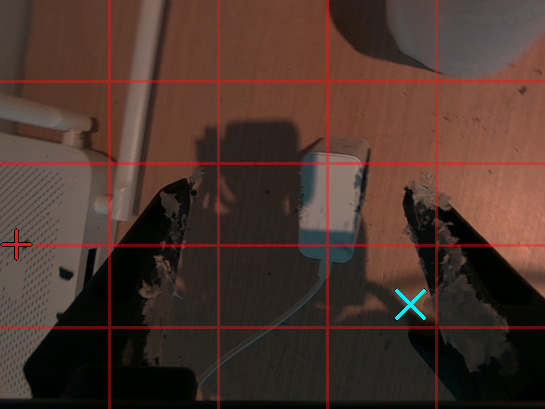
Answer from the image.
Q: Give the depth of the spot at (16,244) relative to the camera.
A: 255 mm
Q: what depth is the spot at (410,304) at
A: 229 mm
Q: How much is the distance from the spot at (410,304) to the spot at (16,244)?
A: 270 mm
